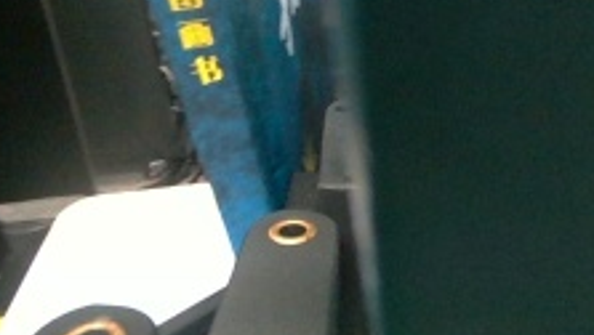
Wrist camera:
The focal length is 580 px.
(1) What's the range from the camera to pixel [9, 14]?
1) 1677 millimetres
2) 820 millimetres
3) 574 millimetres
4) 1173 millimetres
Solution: 4
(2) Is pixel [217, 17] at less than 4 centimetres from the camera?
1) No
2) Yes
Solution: 1
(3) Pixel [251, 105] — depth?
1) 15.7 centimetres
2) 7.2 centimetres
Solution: 2
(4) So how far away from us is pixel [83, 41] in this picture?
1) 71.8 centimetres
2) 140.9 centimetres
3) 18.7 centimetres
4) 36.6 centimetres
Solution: 2
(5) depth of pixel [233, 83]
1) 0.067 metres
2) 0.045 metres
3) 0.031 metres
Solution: 1
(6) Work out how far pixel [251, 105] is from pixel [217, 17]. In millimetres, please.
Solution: 12 millimetres
